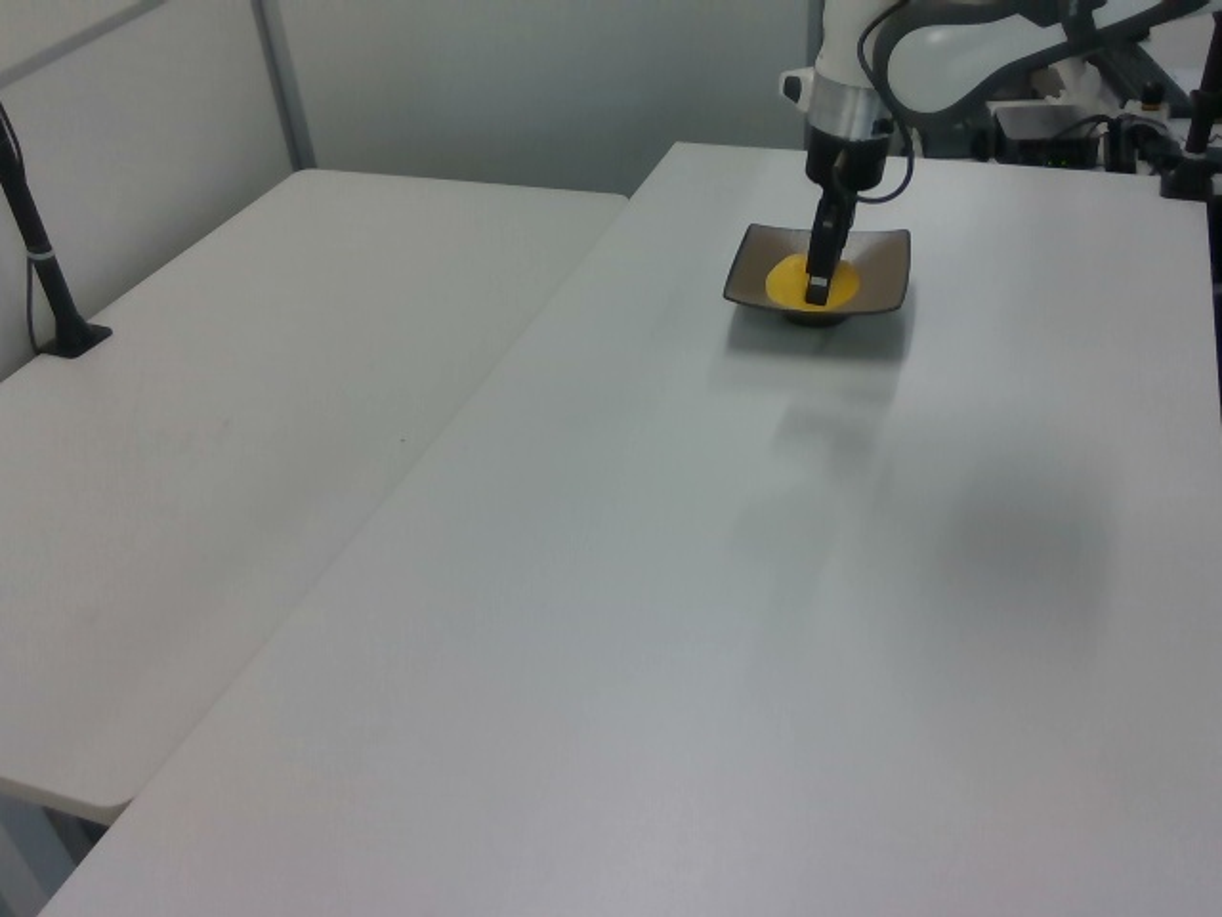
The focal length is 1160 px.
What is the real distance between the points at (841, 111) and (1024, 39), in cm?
20.3
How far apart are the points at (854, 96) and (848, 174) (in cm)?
7.8
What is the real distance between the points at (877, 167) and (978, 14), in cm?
22.1
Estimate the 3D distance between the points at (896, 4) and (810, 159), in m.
0.17
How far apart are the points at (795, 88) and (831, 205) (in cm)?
11.7
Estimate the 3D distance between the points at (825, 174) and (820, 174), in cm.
0.6
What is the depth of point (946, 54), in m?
0.90
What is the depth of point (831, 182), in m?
1.10
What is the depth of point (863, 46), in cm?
101.8
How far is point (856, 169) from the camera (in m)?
1.09
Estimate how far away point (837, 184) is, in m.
1.10
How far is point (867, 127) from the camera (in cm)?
106.0
